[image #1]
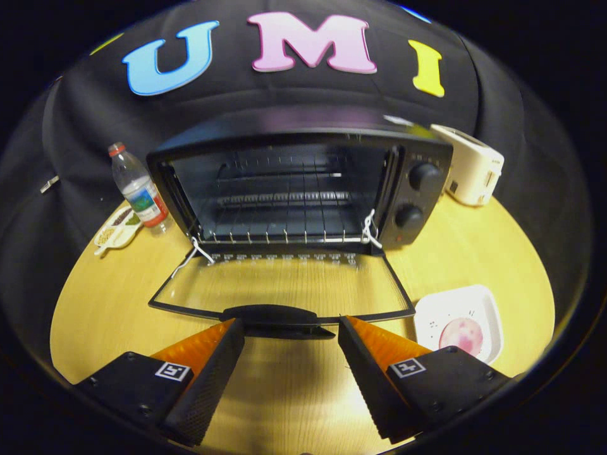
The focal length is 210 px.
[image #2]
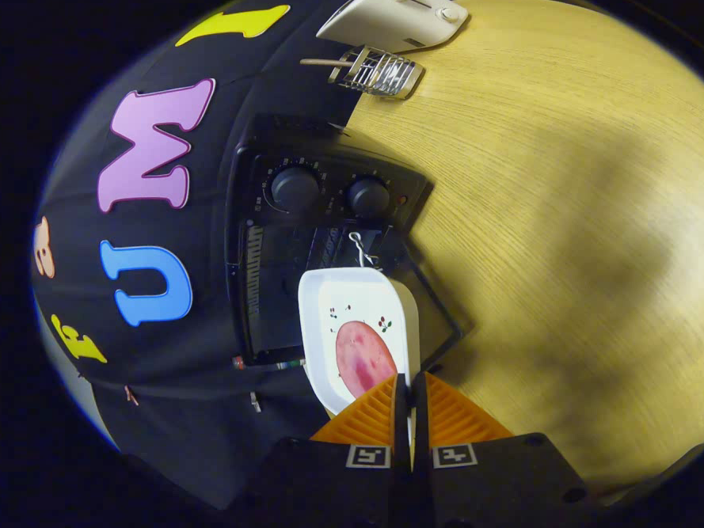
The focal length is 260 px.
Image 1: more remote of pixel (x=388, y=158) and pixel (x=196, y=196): Pixel (x=196, y=196)
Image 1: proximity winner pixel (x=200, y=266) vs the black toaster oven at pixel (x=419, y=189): The black toaster oven at pixel (x=419, y=189)
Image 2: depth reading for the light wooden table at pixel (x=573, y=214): 5 in
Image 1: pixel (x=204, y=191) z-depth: 11 in
